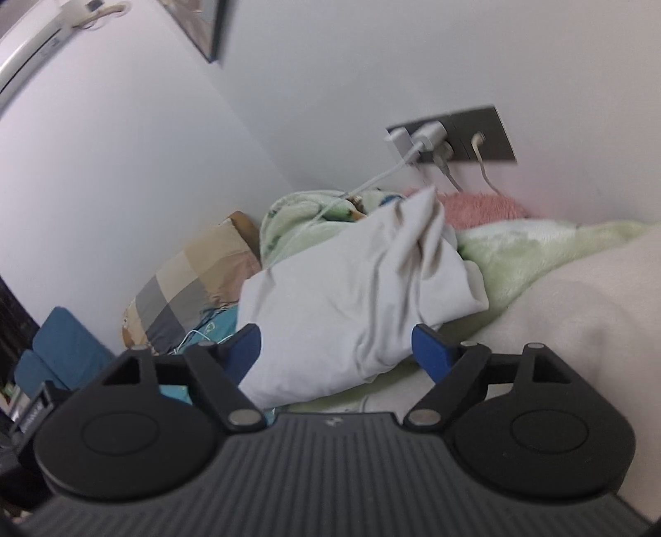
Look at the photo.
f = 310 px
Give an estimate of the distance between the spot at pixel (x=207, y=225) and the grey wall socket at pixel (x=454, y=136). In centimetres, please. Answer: About 119.7 cm apart.
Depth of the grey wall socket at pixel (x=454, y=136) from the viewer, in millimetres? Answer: The grey wall socket at pixel (x=454, y=136) sits about 395 mm away.
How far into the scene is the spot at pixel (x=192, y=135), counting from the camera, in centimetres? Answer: 121.9 cm.
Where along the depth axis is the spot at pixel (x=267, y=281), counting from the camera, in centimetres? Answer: Estimated at 37.8 cm.
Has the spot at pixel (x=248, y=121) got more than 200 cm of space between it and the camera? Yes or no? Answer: No
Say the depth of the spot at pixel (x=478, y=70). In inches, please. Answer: About 11.0 in from the camera.
